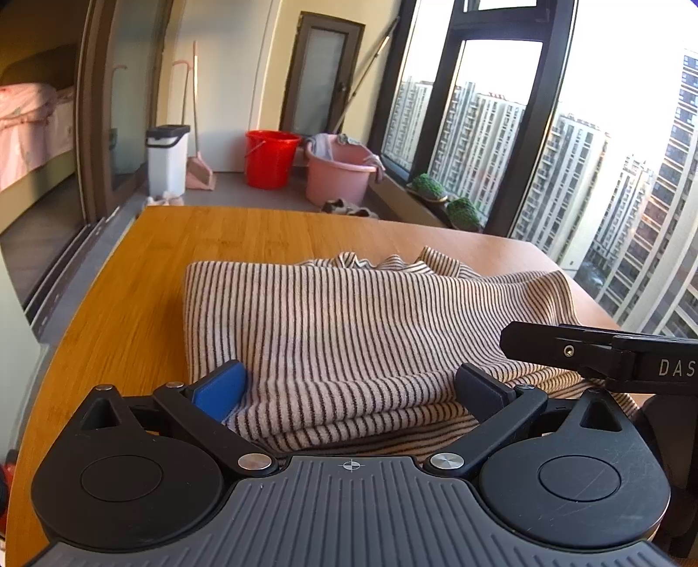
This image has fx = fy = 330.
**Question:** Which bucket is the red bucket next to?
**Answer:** The red bucket is next to a pink bucket.

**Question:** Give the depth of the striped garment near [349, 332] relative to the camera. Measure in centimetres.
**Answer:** 17.4

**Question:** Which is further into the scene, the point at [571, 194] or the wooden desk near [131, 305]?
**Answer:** point at [571, 194]

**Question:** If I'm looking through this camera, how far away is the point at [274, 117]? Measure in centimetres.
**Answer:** 189.2

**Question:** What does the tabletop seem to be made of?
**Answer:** The tabletop seems to be made of wood.

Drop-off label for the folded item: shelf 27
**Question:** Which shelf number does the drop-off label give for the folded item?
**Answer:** The label gives shelf 27.

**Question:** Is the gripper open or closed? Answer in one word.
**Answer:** Open

